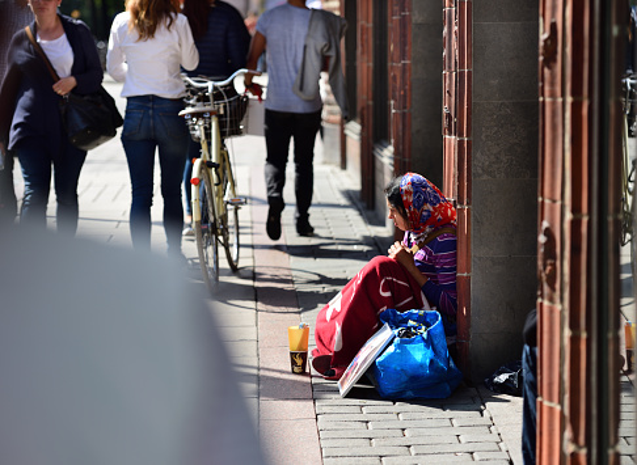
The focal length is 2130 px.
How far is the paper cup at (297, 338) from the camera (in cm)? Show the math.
Edges: (298, 325), (298, 352)
Actual span ≈ 12.8 cm
Span in the image = 352 - 325 = 27 px
Distance from the camera = focal length * actual span / span in the image = 2130 * 12.8 / 27 = 1009.8 cm
